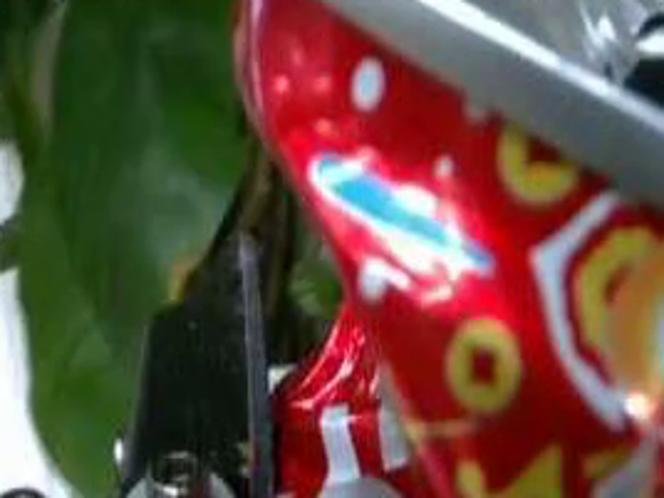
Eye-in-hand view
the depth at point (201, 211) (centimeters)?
about 39 cm

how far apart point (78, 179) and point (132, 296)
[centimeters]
about 9 cm

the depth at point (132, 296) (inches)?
about 17 in

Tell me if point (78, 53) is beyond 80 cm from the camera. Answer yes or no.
no

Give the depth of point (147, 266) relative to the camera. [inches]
about 16 in

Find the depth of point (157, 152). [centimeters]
about 43 cm

